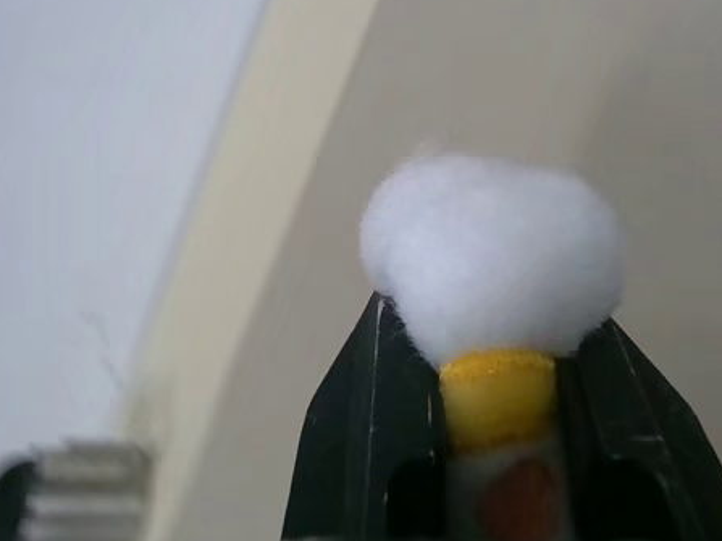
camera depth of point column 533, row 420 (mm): 65
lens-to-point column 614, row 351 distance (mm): 70
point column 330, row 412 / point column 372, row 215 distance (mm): 27
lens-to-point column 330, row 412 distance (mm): 66
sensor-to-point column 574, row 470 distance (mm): 63
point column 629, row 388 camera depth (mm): 66
